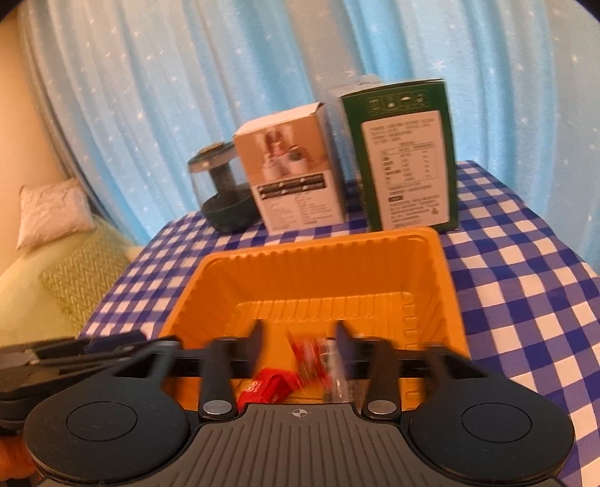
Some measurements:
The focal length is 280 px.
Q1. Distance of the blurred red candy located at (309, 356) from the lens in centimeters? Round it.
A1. Approx. 25 centimeters.

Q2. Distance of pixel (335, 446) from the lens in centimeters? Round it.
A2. Approx. 5 centimeters.

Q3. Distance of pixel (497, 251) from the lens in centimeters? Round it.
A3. Approx. 29 centimeters.

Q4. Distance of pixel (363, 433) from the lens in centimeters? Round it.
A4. Approx. 5 centimeters.

